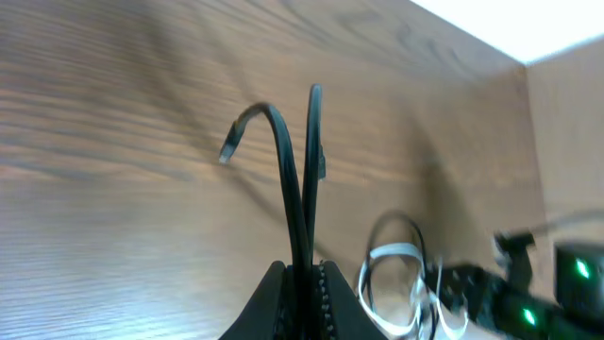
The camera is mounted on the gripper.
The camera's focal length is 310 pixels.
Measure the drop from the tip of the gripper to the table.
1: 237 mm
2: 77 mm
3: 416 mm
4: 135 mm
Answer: 1
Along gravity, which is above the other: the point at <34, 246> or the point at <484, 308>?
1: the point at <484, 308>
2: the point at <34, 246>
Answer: 1
